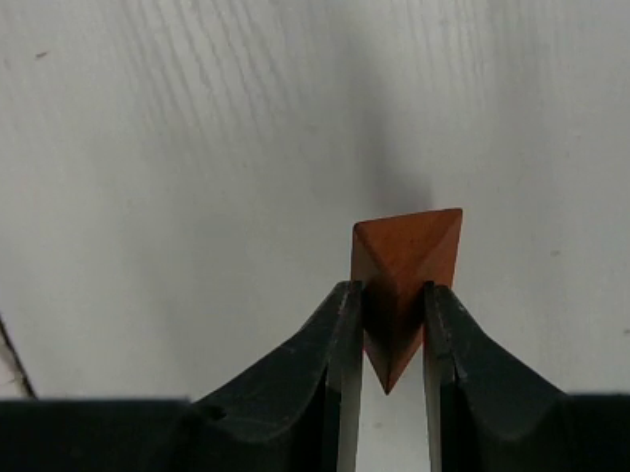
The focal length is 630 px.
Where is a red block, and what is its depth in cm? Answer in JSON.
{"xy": [404, 252], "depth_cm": 14.1}
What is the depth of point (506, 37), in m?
0.169
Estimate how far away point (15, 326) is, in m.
0.191
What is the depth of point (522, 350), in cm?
20.4
